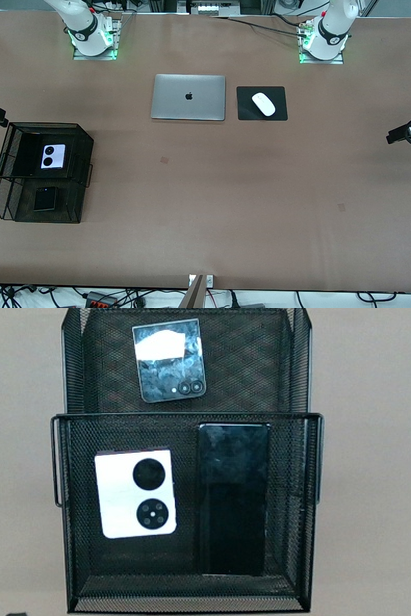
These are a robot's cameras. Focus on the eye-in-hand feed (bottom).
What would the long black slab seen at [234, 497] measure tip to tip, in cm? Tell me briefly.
The estimated length of the long black slab seen at [234, 497] is 15.3 centimeters.
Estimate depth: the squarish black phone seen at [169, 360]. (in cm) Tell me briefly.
The distance between the lens and the squarish black phone seen at [169, 360] is 43.8 centimeters.
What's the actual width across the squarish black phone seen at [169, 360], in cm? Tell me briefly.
In reality, the squarish black phone seen at [169, 360] is 7.3 centimeters wide.
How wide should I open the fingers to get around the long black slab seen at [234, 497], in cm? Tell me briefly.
The real width of the long black slab seen at [234, 497] is roughly 6.7 centimeters.
